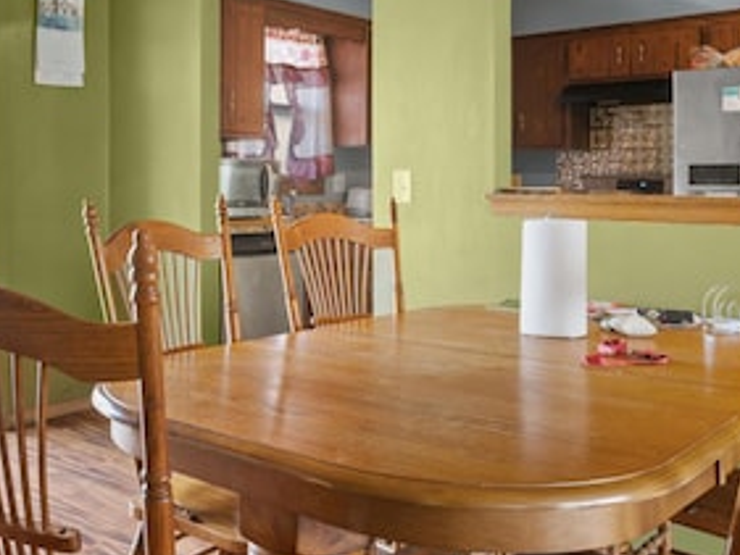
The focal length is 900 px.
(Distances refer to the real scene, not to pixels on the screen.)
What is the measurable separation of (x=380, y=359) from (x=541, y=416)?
0.48 m

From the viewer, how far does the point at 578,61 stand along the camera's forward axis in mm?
6186

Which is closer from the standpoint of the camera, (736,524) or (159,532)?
(159,532)

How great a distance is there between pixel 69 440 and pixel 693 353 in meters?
2.74

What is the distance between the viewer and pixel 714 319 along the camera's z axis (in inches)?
98.7

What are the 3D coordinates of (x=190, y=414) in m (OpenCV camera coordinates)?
(-0.28, 0.21, 1.38)

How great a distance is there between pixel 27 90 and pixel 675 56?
390 centimetres

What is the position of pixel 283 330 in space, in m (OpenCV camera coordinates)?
(-0.48, 0.28, 4.91)

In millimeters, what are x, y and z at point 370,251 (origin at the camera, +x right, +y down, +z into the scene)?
(-9, -80, 2659)

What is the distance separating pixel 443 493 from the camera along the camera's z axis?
3.65 ft

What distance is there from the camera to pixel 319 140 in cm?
588

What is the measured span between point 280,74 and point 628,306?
3207 mm

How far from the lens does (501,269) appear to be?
3.27m

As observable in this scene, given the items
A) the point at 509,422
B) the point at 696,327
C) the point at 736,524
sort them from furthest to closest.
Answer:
the point at 696,327
the point at 509,422
the point at 736,524

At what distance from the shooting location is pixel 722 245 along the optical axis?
2867 millimetres

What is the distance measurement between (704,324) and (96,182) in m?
2.92

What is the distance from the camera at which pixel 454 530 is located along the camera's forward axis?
1.11 metres

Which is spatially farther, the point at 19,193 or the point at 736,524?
the point at 19,193

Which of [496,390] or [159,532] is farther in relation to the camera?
[496,390]

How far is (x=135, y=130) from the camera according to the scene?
4298mm

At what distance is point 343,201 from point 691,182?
2.09m

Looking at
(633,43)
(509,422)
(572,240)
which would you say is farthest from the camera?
(633,43)

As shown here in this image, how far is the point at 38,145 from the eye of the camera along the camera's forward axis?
4.00m
